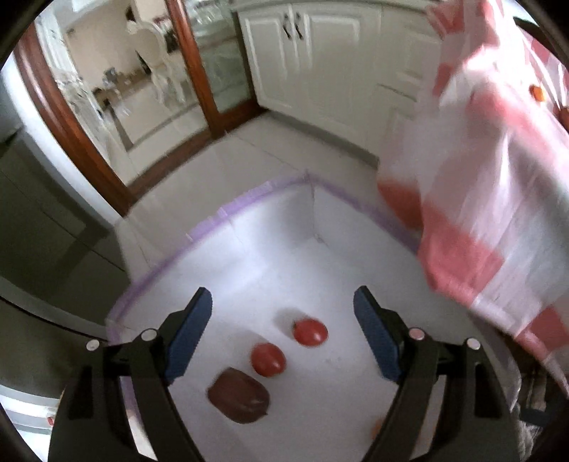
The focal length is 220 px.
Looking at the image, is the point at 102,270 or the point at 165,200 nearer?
the point at 102,270

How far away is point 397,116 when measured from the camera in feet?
2.10

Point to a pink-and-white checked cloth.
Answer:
(498,213)

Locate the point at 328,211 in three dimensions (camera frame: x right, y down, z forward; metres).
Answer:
(0.047, -0.023, 0.225)

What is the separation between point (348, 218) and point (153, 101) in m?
2.58

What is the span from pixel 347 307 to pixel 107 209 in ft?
4.37

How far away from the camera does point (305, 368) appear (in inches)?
8.38

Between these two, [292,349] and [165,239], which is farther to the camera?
[165,239]

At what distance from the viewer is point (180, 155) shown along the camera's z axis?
4.019 ft

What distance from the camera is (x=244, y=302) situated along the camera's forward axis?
0.26 m

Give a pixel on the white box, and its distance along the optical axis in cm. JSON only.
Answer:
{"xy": [249, 248], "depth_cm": 23.7}

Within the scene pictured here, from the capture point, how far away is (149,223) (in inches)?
38.99

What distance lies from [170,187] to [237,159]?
0.42m

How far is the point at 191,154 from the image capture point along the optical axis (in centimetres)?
120.9

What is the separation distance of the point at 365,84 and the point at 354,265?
0.75m

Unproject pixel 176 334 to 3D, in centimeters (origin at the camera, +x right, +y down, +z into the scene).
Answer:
(-4.2, 3.9, 7.2)

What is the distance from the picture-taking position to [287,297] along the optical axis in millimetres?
259

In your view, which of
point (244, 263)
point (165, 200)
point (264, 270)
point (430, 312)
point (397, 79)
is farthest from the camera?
point (165, 200)

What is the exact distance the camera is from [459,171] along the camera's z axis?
0.234ft
